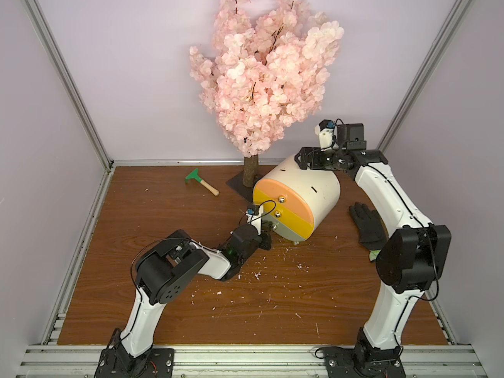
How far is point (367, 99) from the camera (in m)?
1.028
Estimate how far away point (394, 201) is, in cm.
55.2
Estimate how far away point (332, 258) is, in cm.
95.1
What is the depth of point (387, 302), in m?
0.574
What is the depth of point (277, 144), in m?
0.904
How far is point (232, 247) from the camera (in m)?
0.768
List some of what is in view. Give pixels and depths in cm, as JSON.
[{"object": "orange top drawer", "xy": [286, 195], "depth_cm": 83.9}, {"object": "green toy hammer", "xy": [195, 173], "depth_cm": 115.3}, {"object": "pink cherry blossom tree", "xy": [266, 62], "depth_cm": 66.8}]
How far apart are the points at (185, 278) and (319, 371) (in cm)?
49.9
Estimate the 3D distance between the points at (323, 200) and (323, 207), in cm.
2.1
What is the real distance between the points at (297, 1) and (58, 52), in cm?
74.0
